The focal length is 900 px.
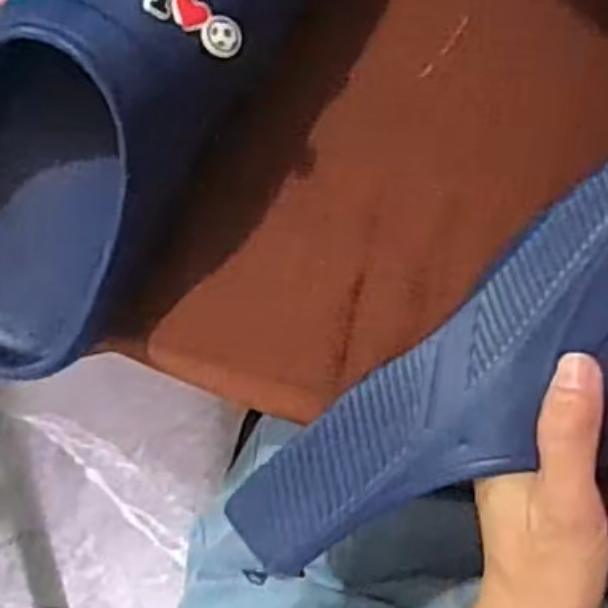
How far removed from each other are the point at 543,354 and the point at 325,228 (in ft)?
0.543

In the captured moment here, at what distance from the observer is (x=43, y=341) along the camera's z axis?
44.0 cm

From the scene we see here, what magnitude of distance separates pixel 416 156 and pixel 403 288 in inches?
2.66

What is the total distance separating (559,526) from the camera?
31.0cm

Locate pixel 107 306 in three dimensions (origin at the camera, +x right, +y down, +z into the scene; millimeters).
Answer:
(-88, 1, 424)

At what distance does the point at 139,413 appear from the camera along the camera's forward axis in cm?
117.2

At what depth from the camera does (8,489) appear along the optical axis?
1.196 m

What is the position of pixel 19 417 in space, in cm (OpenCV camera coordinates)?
(-35.0, 14.1, 117.6)

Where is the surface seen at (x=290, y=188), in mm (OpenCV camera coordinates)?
(-6, -58, 454)

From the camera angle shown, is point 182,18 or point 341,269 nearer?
point 182,18

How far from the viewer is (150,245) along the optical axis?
42.7 centimetres

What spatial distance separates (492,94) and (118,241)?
7.61 inches

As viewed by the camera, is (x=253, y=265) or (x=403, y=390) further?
(x=253, y=265)

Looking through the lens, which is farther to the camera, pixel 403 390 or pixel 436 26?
pixel 436 26

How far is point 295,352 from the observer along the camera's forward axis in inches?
18.40

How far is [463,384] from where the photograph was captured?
0.331 metres

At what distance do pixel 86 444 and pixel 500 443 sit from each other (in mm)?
920

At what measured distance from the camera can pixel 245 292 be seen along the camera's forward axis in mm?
462

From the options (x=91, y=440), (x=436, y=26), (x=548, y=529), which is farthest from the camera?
(x=91, y=440)

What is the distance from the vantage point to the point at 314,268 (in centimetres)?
46.1

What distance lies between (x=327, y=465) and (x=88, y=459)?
87.8 centimetres

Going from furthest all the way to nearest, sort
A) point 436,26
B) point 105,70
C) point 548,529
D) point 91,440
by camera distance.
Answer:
point 91,440 → point 436,26 → point 105,70 → point 548,529

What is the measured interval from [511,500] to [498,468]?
1.3 centimetres
